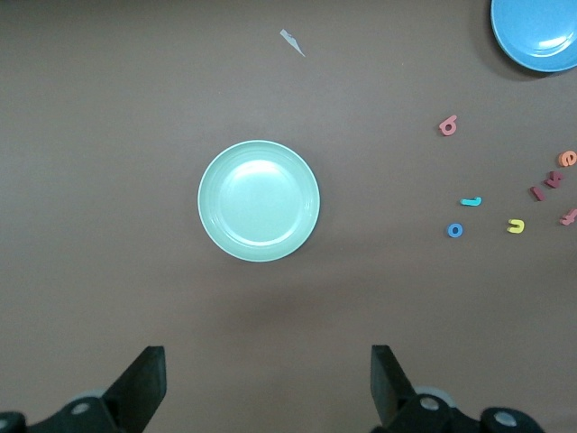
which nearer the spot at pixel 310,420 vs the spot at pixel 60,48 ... spot at pixel 60,48
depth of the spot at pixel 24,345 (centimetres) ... 61.7
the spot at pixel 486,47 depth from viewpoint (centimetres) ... 56.4
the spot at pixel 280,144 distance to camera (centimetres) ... 58.2
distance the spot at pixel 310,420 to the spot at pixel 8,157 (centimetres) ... 69.8
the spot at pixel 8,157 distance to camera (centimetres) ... 57.4
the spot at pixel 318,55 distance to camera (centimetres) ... 56.2
